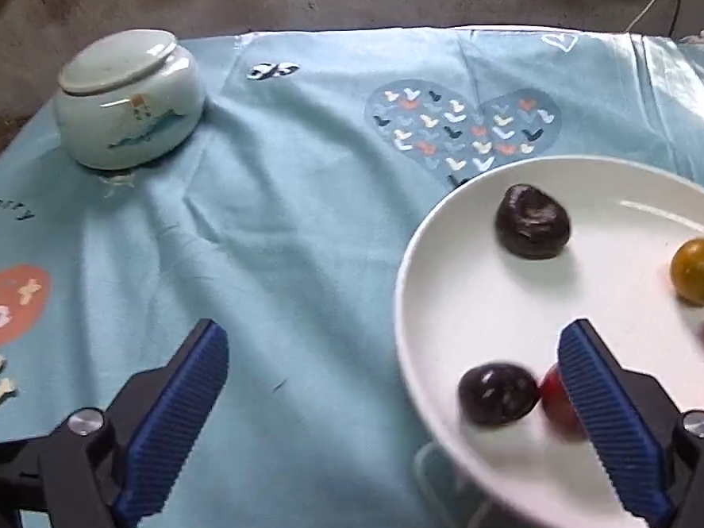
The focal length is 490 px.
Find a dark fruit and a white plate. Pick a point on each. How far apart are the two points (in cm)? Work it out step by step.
Dark fruit: pixel (534, 227), depth ~ 27.6 cm
White plate: pixel (472, 302), depth ~ 25.9 cm
Offset in the image plane ~ 5.6 cm
Depth offset = 27.6 - 25.9 = 1.7 cm
Straight-line distance = sqrt(offset in the image plane**2 + depth offset**2) = sqrt(5.6**2 + 1.7**2) = 5.9 cm
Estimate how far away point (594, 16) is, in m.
1.001
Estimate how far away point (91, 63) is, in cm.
33.5
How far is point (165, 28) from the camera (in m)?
0.956
